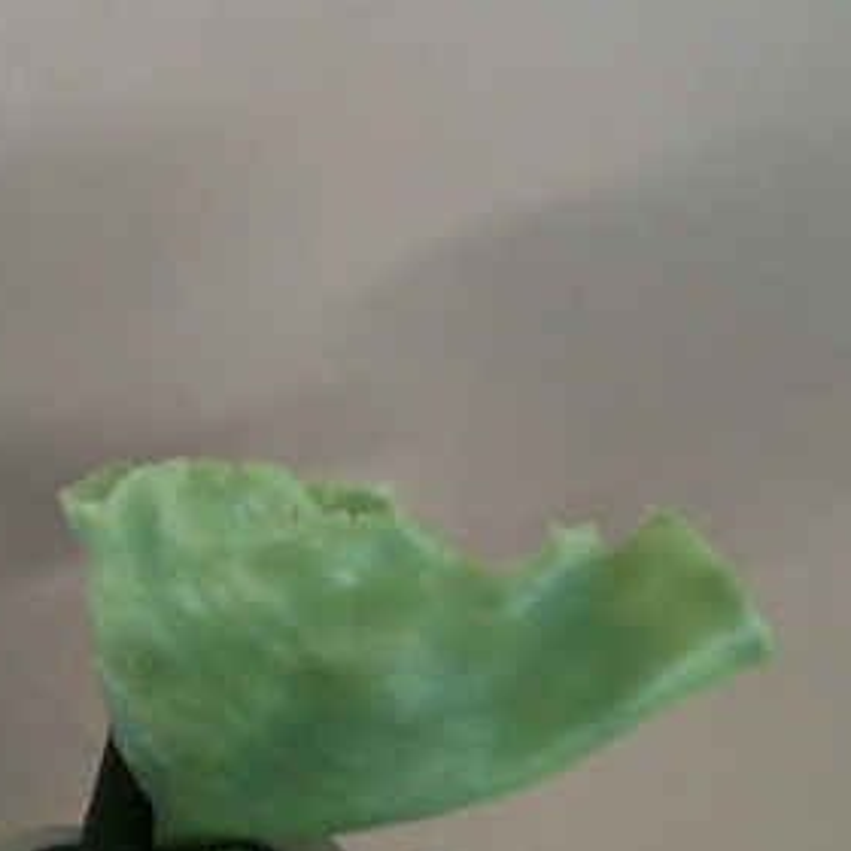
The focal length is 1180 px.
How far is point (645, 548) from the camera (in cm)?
14.9
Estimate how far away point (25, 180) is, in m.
0.223
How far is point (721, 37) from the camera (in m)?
0.224
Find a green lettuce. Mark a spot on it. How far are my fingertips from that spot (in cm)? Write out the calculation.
Where the fingertips would meet: pixel (179, 767), depth ≈ 16.4 cm
Green lettuce: pixel (314, 670), depth ≈ 14.0 cm
Forward = object depth − fingertip depth = 14.0 − 16.4 = -2.4 cm
Right of the fingertips ≈ 1.8 cm
Down from the fingertips ≈ -2.0 cm
Distance = √(forward² + right² + down²) = √((-2.4)² + 1.8² + (-2.0)²) = 3.6 cm
